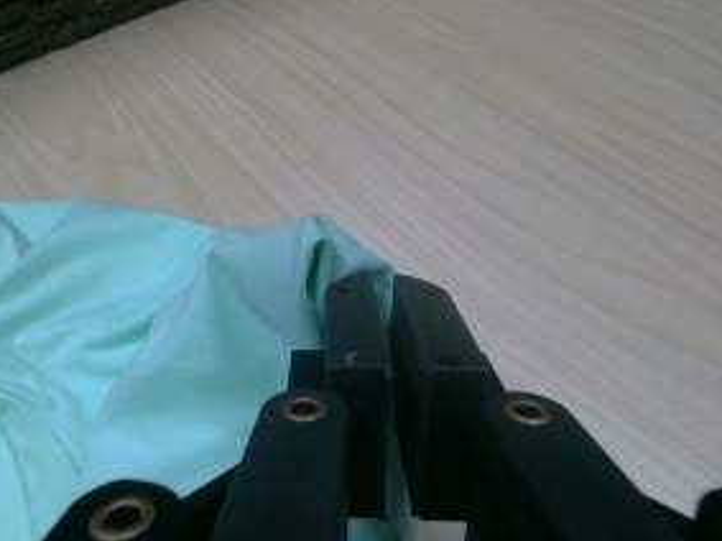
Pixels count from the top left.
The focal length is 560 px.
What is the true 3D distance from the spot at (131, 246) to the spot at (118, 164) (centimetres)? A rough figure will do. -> around 5 centimetres
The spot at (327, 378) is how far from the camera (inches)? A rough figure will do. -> around 3 inches
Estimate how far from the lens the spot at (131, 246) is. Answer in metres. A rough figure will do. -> around 0.21 metres
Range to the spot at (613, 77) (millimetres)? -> around 279 millimetres
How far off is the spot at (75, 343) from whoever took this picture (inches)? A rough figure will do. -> around 7 inches
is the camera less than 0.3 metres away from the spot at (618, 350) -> yep
